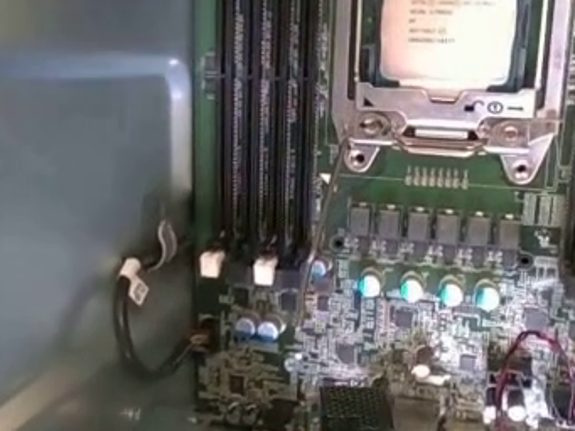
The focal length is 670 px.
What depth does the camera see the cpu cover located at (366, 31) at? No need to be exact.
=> The cpu cover located at (366, 31) sits about 223 millimeters away.
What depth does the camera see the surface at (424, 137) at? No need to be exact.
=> The surface at (424, 137) sits about 226 millimeters away.
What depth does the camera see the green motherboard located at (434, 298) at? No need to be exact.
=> The green motherboard located at (434, 298) sits about 240 millimeters away.
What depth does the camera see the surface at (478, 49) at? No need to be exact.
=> The surface at (478, 49) sits about 212 millimeters away.
